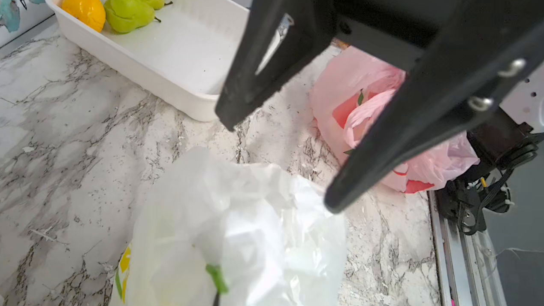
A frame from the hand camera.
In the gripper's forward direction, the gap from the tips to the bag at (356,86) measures 34.8 centimeters.
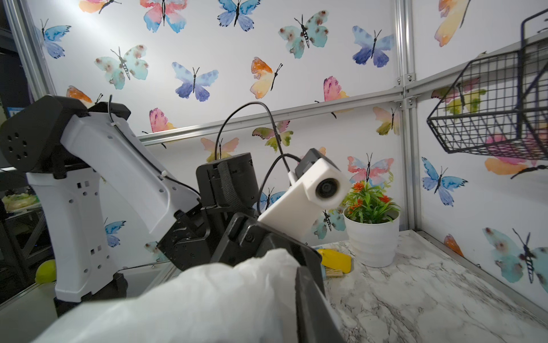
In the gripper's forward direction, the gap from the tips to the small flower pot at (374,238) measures 26.3 centimeters.
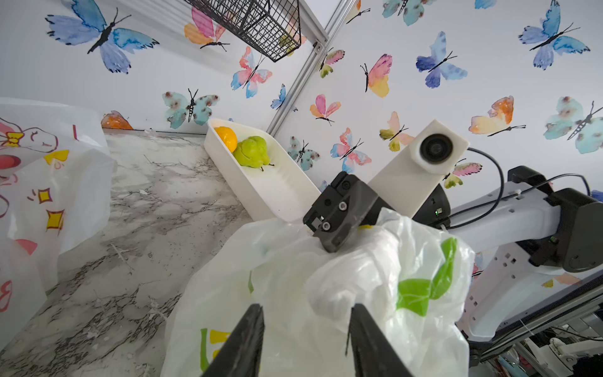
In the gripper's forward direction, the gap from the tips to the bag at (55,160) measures 14.4 centimeters.
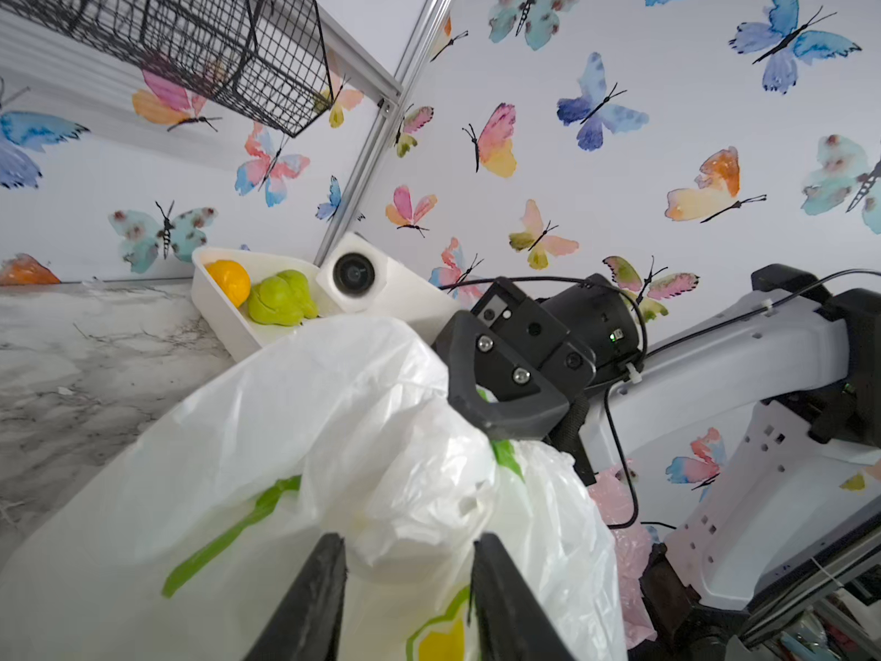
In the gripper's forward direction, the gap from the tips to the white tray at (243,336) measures 33.9 centimeters.
